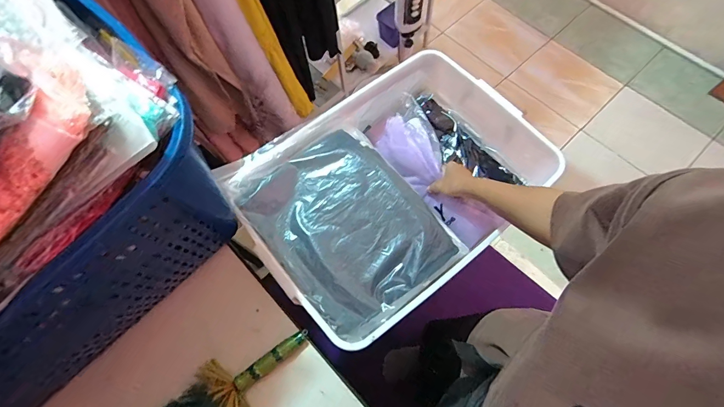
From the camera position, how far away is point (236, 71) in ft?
2.905

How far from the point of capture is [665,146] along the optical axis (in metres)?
1.383

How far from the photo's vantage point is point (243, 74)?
90.3cm

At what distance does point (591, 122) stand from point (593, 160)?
0.163m

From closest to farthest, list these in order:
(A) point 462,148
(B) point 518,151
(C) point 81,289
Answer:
(C) point 81,289 → (B) point 518,151 → (A) point 462,148

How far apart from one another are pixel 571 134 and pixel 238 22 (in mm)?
1334

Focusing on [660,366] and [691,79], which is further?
[691,79]

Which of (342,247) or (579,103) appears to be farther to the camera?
(579,103)

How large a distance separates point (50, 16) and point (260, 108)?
2.140 ft

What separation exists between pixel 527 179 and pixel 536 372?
523 millimetres

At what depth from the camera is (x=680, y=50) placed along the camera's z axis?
1.585m

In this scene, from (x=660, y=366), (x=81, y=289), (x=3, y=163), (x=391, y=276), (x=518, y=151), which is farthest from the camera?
(x=518, y=151)

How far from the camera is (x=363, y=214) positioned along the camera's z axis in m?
0.630

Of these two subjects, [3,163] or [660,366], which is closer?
[660,366]

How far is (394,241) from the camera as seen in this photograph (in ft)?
2.015

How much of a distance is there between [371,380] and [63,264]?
3.325ft

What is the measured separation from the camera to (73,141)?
0.281 metres

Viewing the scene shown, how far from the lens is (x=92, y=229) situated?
13.87 inches

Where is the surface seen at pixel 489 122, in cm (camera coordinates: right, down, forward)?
(26.3, -16.8, 73.3)

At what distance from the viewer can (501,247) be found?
1323mm

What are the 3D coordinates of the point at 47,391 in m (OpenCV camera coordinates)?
(-0.439, 0.262, 0.496)

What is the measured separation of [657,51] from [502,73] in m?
0.669

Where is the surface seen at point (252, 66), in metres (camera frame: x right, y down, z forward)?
(-0.280, -0.350, 0.910)
